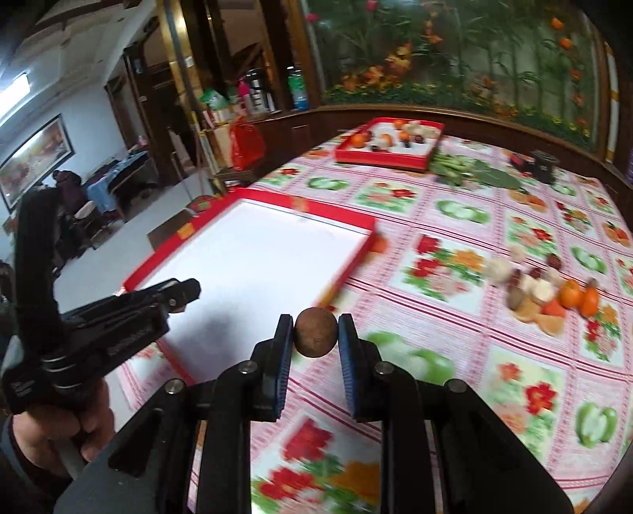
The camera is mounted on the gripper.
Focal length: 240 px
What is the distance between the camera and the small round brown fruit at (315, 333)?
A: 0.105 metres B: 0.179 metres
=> A: 0.105 metres
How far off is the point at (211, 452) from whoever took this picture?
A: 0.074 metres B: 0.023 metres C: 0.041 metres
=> C: 0.041 metres
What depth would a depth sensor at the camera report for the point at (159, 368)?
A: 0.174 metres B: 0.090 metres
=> A: 0.174 metres
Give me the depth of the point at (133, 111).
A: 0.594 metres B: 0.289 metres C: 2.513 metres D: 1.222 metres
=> C: 2.513 metres
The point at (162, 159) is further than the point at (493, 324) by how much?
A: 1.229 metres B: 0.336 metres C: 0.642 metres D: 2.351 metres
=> D: 2.351 metres
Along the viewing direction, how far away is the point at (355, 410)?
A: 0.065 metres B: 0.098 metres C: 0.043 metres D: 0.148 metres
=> A: 0.065 metres
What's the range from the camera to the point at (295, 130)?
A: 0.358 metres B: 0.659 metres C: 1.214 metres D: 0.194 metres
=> C: 1.214 metres
